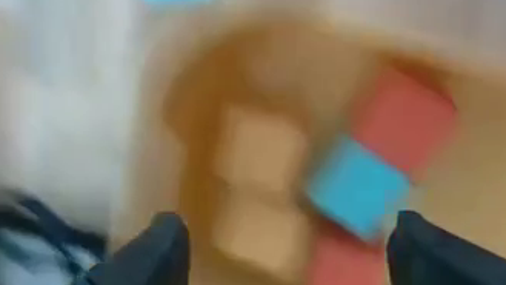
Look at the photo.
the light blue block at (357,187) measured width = 3 cm.
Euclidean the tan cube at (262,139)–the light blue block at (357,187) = 5 cm.
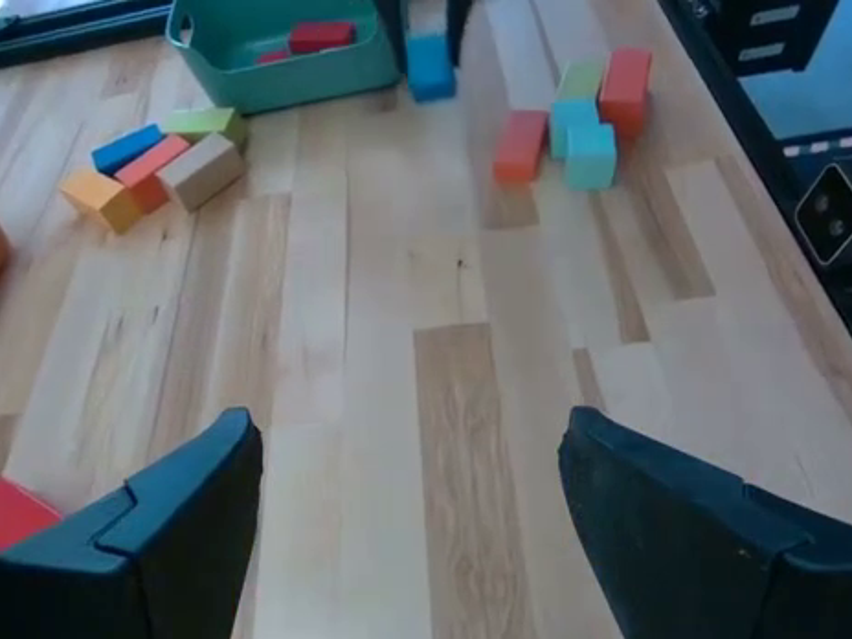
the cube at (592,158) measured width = 3 cm.
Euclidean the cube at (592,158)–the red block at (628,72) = 9 cm.
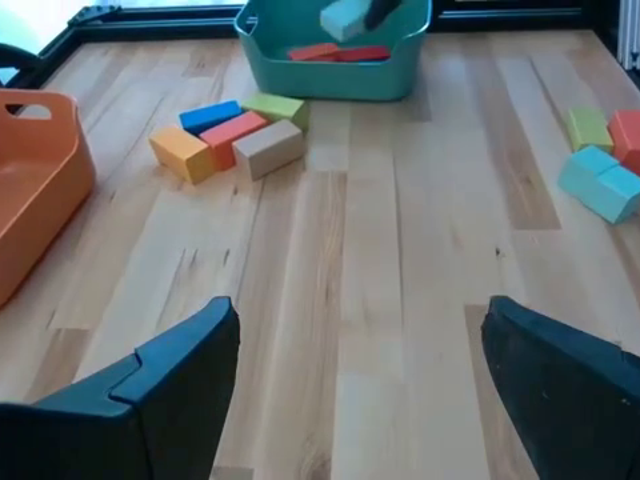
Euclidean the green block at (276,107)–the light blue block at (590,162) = 29 cm.
